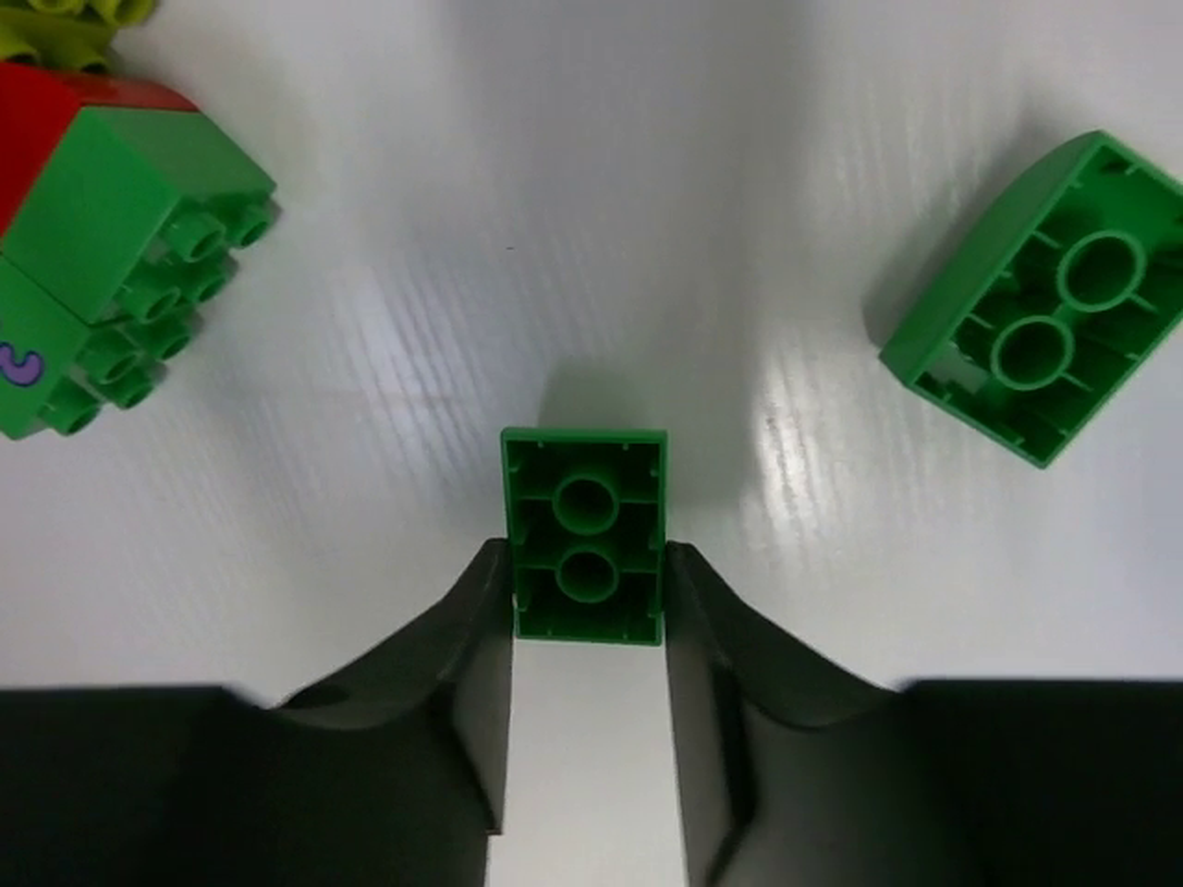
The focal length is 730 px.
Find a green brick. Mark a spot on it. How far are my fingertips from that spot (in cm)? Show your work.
Where the fingertips would meet: at (591, 558), depth ≈ 14.9 cm
Green brick: at (1058, 294), depth ≈ 11.9 cm
Forward = object depth − fingertip depth = 11.9 − 14.9 = -3.0 cm
Right of the fingertips ≈ 7.8 cm
Down from the fingertips ≈ -4.8 cm
Straight-line distance = √(forward² + right² + down²) = √((-3.0)² + 7.8² + (-4.8)²) = 9.6 cm
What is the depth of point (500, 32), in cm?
12.9
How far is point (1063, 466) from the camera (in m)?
0.152
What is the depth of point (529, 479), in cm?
14.2
